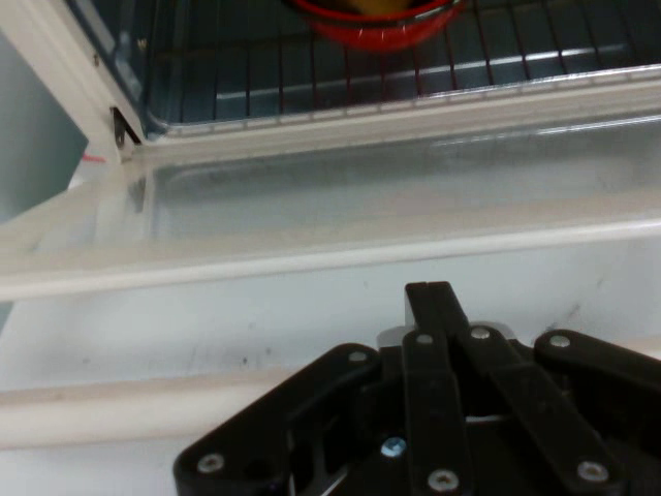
From where the picture was taken, the red bowl at (376, 24) is about 37 cm away.
The 3D distance between point (212, 30) and the red bowl at (376, 24) comes to 18 cm.
Seen from the camera, point (192, 197) lies further off than point (355, 401) by about 32 cm.
The nearer to the camera, of point (212, 30) and point (302, 358), is point (302, 358).
The image puts point (1, 164) at a depth of 48 cm.
The depth of point (610, 372) is 13 cm.
